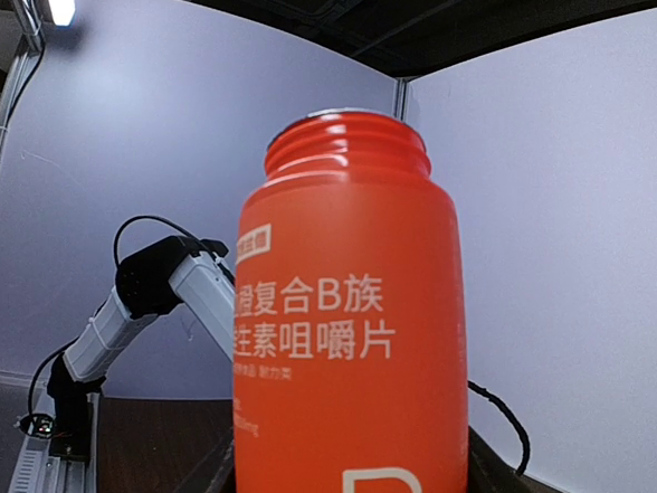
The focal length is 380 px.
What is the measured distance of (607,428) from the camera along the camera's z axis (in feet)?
1.581

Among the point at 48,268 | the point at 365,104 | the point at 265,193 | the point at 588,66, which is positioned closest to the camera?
the point at 265,193

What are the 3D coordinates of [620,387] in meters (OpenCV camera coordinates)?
(0.496, 0.243, 0.482)

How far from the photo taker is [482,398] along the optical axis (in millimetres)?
729

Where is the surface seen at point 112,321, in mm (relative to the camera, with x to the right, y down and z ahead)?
(-288, 99, 443)

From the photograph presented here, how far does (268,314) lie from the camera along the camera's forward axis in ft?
0.222

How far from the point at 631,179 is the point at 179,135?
36.13 inches

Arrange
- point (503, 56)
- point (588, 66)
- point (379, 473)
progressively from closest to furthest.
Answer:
point (379, 473), point (588, 66), point (503, 56)

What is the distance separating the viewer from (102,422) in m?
0.571

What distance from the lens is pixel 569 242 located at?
61.7 cm

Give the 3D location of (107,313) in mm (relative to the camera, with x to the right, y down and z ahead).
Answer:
(-296, 90, 445)

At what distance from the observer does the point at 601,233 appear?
561 millimetres

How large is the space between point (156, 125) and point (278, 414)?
32.93 inches

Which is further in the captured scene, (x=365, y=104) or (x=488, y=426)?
(x=365, y=104)

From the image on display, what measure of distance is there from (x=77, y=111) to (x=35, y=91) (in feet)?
0.384

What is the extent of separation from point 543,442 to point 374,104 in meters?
0.958

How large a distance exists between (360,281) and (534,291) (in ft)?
2.404

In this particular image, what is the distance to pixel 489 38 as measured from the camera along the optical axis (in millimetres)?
2723

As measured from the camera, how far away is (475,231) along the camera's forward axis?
0.821m

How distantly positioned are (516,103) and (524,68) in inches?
3.57

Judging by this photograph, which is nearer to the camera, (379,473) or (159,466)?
(379,473)

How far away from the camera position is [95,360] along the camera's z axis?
0.462 metres

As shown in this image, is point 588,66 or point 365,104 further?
point 365,104
